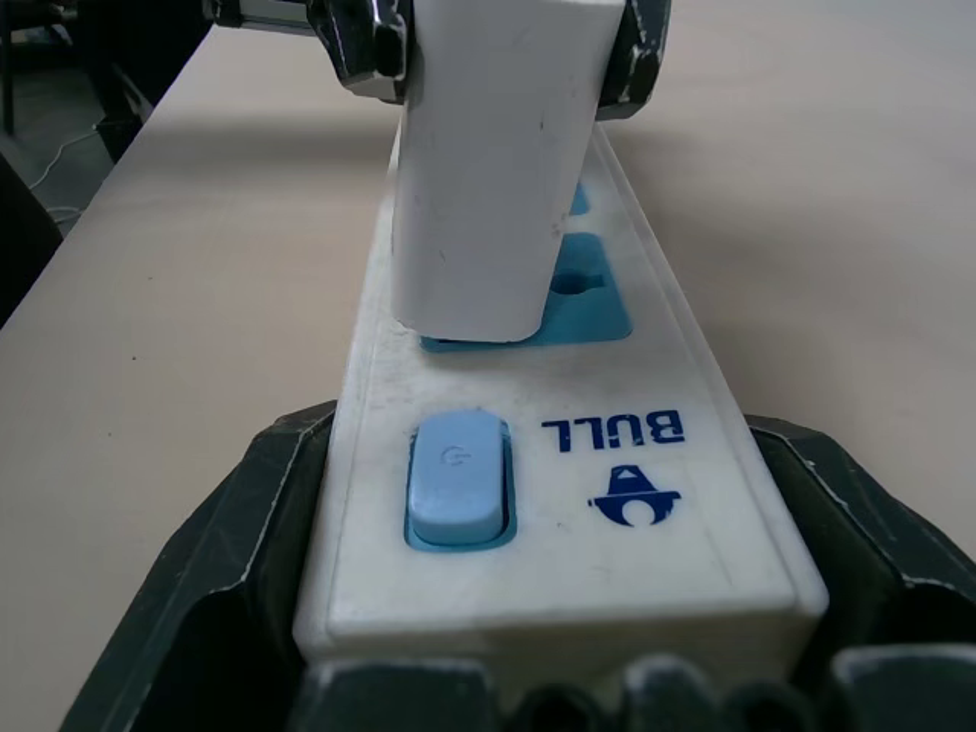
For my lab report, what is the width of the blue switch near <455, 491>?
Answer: ~1.1 centimetres
